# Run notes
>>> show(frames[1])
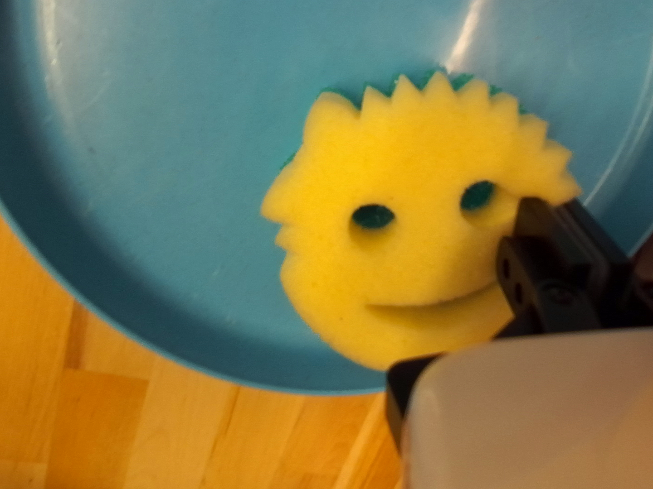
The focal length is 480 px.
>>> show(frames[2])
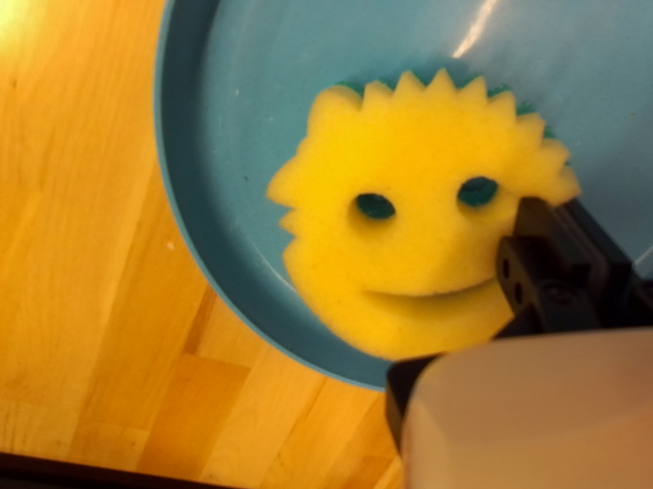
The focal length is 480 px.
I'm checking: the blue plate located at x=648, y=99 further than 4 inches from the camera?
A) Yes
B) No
A

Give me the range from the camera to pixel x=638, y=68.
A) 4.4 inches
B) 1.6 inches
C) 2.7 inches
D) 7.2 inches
D

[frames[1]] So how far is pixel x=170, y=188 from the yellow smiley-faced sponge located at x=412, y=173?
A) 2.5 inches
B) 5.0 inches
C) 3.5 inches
C

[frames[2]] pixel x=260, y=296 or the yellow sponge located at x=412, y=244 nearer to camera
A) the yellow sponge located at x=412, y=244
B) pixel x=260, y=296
A

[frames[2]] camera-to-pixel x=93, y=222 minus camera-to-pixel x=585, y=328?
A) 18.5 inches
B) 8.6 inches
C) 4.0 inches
C

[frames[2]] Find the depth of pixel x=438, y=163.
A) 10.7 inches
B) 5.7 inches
B

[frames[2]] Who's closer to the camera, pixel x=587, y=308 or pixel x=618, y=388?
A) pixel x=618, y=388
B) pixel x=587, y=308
A

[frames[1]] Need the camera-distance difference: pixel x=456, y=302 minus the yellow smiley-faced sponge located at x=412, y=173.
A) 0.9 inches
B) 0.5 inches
A

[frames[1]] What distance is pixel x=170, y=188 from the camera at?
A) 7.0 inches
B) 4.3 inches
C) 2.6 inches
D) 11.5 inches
A

